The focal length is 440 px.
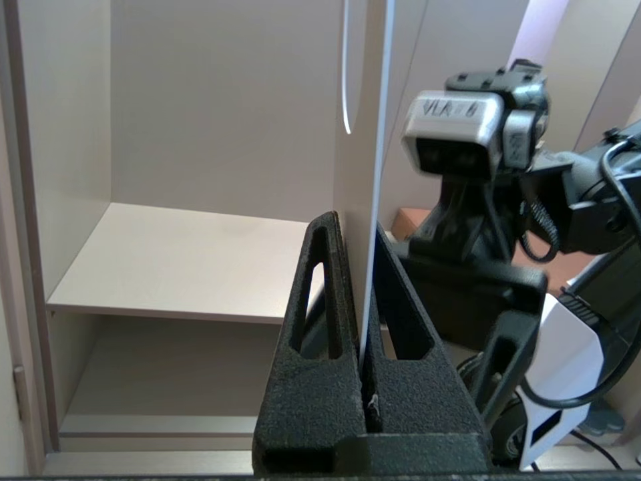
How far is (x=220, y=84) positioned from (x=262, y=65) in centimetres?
12.2

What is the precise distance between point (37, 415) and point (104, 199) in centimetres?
55.2

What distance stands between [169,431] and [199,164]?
2.300 feet

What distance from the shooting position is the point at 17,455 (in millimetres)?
778

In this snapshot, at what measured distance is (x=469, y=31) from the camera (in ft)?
3.811

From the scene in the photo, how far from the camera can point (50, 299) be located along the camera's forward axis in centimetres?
79.6

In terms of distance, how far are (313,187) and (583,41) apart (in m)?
0.879

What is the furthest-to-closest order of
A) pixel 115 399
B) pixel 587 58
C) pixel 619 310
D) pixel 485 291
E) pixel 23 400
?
1. pixel 587 58
2. pixel 115 399
3. pixel 23 400
4. pixel 619 310
5. pixel 485 291

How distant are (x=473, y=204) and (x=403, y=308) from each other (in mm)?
185

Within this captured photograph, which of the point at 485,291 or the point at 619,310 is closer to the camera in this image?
the point at 485,291

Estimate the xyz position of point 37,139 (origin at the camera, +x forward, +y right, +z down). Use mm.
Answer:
(697, -465, -165)

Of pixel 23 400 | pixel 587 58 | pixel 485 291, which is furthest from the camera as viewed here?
pixel 587 58

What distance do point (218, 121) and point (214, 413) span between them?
2.517ft

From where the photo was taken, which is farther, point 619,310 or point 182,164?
point 182,164

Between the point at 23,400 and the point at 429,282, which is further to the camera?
the point at 23,400

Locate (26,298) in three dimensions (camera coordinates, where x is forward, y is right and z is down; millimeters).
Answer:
(732, -509, 101)

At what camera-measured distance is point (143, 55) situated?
1.089m

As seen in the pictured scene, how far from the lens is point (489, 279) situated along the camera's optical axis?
247 mm

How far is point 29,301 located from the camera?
741 mm

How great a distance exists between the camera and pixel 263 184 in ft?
4.230

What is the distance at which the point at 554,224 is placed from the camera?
300 mm

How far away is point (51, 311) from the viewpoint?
798 mm

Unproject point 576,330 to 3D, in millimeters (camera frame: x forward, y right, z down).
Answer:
(365, 208, 73)
